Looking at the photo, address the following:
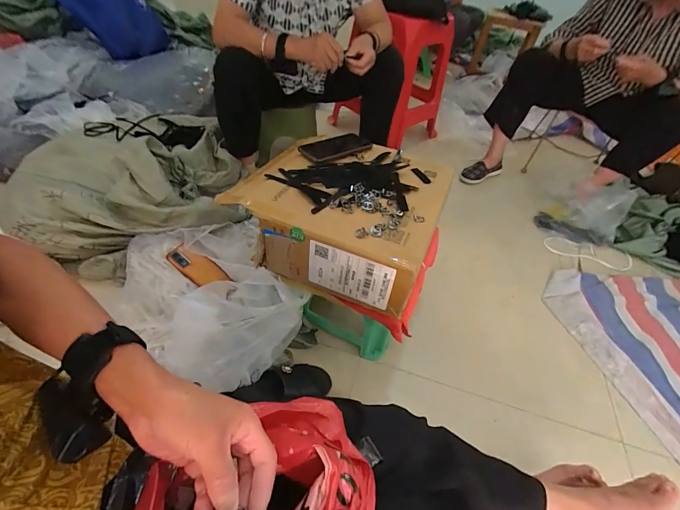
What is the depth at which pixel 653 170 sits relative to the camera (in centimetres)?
143.0

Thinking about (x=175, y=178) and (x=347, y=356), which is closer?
(x=347, y=356)

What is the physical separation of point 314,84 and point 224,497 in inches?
44.53

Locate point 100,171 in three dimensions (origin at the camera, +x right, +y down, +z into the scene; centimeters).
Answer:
(-63.6, -22.3, 89.3)

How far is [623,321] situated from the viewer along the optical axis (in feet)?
3.15

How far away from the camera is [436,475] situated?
39.1 cm

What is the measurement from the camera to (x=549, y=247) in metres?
1.17

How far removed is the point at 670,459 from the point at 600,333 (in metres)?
0.30

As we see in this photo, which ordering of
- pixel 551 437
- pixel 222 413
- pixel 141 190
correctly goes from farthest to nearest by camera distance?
1. pixel 141 190
2. pixel 551 437
3. pixel 222 413

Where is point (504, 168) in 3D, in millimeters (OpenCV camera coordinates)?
(754, -400, 1552)

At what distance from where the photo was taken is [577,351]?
0.87m

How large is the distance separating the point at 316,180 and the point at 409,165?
20.3 centimetres

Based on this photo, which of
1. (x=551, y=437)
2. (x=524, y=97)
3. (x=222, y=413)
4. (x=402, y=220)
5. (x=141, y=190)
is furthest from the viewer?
(x=524, y=97)

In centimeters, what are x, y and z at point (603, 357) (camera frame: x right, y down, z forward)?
(68.3, 26.5, 87.4)

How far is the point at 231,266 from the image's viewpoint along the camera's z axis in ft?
2.64

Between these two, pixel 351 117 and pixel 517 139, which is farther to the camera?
pixel 517 139

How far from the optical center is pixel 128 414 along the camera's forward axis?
0.25m

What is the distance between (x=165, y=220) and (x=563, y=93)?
1.39m

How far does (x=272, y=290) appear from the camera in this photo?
764 mm

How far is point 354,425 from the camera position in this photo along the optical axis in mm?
404

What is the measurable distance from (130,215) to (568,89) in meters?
1.47

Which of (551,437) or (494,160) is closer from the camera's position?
(551,437)

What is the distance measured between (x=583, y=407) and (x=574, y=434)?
0.07 metres
